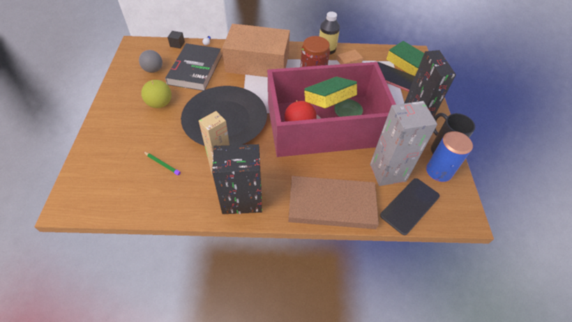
Operator: Along the viewing direction, how far away is the sponge at [331, 92] in centimeters? Number only.
Robot: 86.0
Operator: Of the point at [303, 127] and the point at [90, 239], which lies nearer to the camera?
Robot: point at [303, 127]
Operator: Please estimate how far the point at [375, 82] lies from the box at [431, 81]. [centimeters] Number only.
Robot: 15.0
Operator: Give the 3D distance separating the bottle at [331, 30] and the sponge at [331, 92]. [centimeters] Number only.
Robot: 35.1
Operator: What's the camera depth reading for the point at [375, 82] in centimeters? Number only.
Robot: 98.3
Operator: which is deeper the box at [431, 81] or the bottle at [331, 30]
Robot: bottle
Operator: Depth reading at the point at [102, 112] in centimeters? Number only.
Robot: 100.8
